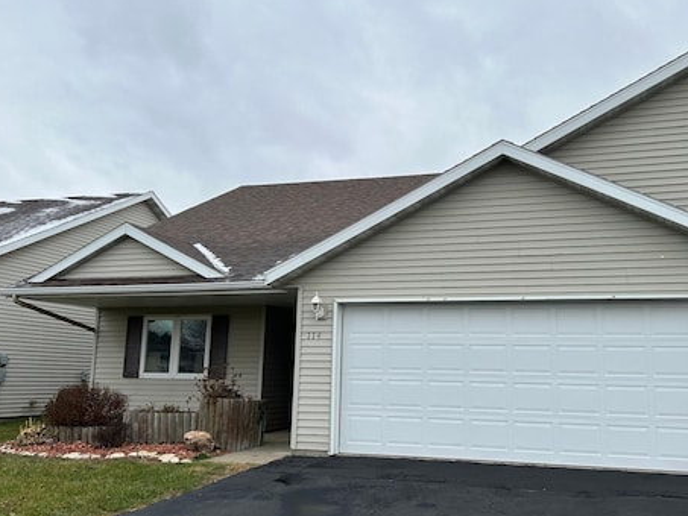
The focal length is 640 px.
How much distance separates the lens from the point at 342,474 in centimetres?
783

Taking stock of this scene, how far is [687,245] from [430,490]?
438cm

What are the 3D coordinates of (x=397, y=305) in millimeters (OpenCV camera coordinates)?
(756, 676, 9061)

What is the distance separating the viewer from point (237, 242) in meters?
12.8

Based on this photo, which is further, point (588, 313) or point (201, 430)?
point (201, 430)

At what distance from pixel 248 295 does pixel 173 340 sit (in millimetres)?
2850

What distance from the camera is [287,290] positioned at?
9.89m

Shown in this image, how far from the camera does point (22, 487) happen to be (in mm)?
7430

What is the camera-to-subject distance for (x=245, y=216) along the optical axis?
14.8m

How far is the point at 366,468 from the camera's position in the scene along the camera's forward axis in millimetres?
8145

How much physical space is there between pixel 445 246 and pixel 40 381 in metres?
12.5

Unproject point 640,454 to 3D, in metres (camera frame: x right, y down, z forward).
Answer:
(3.68, 2.45, 7.73)

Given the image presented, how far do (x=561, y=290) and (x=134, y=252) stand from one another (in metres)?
7.47

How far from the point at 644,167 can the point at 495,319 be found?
3399 millimetres

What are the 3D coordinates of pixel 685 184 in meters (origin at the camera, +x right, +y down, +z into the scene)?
(5.03, -1.09, 9.12)

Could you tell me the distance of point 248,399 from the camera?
10.4m

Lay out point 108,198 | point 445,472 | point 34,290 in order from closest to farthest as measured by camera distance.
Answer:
point 445,472, point 34,290, point 108,198

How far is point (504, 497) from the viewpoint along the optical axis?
6.56m

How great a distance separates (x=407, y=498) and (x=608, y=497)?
6.80ft

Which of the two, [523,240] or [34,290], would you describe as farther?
[34,290]

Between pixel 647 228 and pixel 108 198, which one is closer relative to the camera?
pixel 647 228

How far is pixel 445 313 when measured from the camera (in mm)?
8826

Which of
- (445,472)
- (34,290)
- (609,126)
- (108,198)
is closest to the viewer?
(445,472)
